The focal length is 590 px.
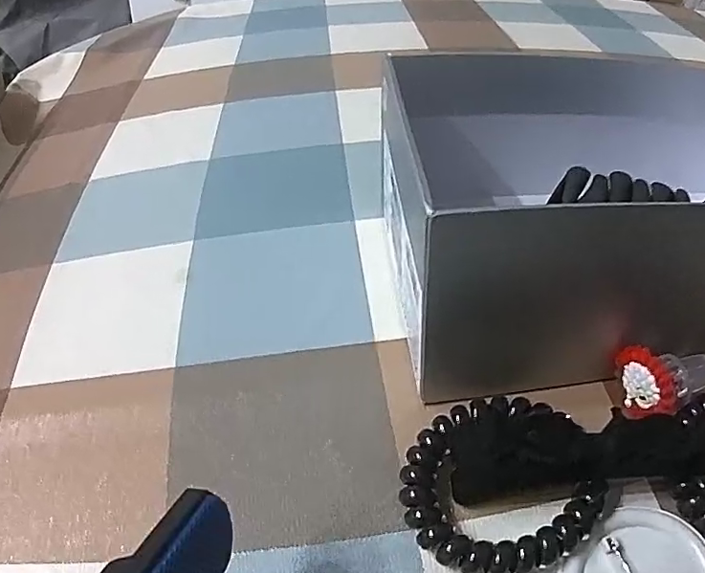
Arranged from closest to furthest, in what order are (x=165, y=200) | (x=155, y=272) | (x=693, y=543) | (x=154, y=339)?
(x=693, y=543) < (x=154, y=339) < (x=155, y=272) < (x=165, y=200)

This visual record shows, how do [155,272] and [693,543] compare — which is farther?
[155,272]

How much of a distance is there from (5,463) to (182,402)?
0.063m

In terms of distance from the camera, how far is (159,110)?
0.322 metres

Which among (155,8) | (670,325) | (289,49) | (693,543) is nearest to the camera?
(693,543)

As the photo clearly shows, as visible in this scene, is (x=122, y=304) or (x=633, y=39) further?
(x=633, y=39)

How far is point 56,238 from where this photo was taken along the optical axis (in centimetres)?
23.6

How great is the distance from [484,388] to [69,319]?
148 mm

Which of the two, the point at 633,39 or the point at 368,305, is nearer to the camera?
the point at 368,305

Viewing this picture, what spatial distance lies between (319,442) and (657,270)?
100mm

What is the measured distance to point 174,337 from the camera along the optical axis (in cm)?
18.8

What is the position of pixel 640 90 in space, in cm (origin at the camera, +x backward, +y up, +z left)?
(-19.9, 7.8, -10.7)

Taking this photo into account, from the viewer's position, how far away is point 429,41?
0.383 meters

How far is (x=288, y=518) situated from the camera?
0.457 feet

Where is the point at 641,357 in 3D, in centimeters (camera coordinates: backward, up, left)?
(-14.4, -1.9, -7.7)

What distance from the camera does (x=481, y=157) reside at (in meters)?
0.217

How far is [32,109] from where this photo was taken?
1.133 ft

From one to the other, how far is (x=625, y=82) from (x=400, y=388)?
142 millimetres

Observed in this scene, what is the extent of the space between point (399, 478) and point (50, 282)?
159 millimetres

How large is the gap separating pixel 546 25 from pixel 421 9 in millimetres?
102

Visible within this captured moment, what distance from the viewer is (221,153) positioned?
276mm

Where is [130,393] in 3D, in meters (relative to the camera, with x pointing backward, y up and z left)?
(-0.172, -0.031, 0.070)

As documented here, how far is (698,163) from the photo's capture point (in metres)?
0.220
